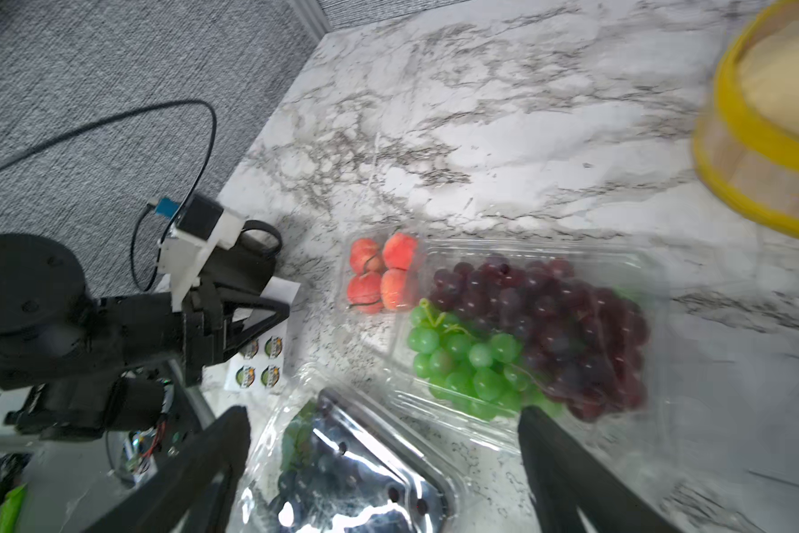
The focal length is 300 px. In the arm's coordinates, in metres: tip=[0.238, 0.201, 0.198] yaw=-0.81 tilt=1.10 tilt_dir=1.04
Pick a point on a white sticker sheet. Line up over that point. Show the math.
White sticker sheet: at (263, 362)
Where the gripper would land: (500, 448)
Gap right in the image ≈ -0.285 m
Gap up in the image ≈ 0.092 m
Image right, in the arm's axes = (cos(yaw), sin(yaw)) = (cos(-0.81), sin(-0.81)) = (0.689, -0.724)
Image up, in the arm's axes = (-sin(yaw), cos(yaw)) = (0.724, 0.689)
Move = gap right * image right + gap up * image up = -0.285 * (0.689, -0.724) + 0.092 * (0.724, 0.689) = (-0.130, 0.270) m
New position = tip + move = (0.238, 0.201) + (-0.130, 0.270) = (0.108, 0.471) m
Distance to move = sqrt((-0.130)^2 + 0.270^2) = 0.300 m
Lined up to begin with (within 0.02 m)? 0.300 >= 0.02, so no
